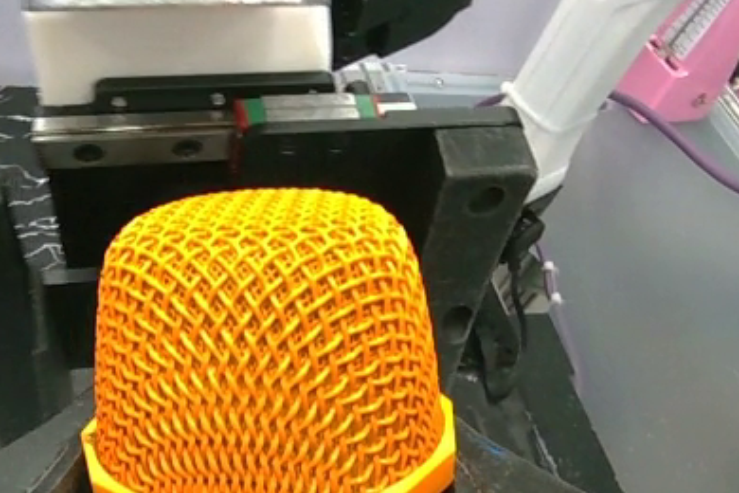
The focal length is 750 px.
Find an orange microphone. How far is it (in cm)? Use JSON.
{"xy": [271, 435], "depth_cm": 8.8}
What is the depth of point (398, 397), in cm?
9.6
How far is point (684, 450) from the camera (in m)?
0.63
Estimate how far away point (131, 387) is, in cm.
9.2
